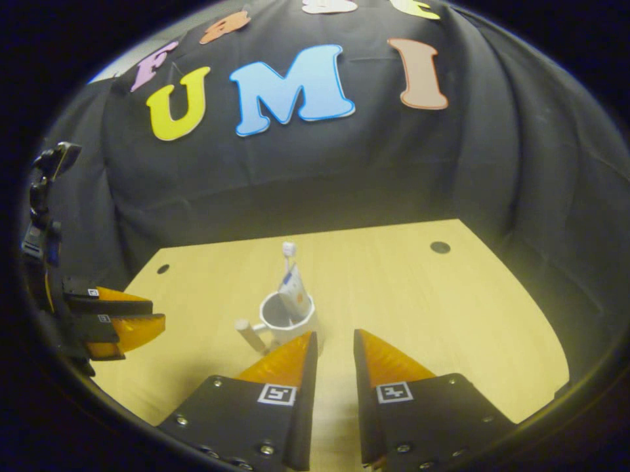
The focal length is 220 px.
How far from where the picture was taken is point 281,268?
665 millimetres

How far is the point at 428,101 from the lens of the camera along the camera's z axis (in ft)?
1.668

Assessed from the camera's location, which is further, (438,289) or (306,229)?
(306,229)

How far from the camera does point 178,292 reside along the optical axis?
2.011 feet

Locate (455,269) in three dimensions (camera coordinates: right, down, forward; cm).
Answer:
(43.2, 11.5, 53.6)

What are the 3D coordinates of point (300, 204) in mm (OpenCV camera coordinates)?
(-51, -127, 732)

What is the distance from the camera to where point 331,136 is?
60.8 centimetres

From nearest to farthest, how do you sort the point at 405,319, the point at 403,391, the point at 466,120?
1. the point at 403,391
2. the point at 405,319
3. the point at 466,120

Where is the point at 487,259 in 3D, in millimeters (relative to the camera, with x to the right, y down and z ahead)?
(583, 90, 535)

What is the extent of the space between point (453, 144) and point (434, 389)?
0.830 m

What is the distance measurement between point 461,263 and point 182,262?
42.35 inches

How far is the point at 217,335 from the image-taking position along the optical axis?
1.467ft

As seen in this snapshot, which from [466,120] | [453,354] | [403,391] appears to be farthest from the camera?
[466,120]

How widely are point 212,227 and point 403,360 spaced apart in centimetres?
82.0

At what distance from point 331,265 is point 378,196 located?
326mm

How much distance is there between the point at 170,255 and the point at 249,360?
766 millimetres

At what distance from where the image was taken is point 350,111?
22.11 inches

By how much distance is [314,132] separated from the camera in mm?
600

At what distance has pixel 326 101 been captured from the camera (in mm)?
544

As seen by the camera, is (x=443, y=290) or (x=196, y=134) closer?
(x=443, y=290)

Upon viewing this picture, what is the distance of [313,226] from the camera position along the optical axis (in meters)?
0.784

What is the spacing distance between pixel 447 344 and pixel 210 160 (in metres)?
0.915

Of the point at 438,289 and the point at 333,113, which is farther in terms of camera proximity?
the point at 333,113
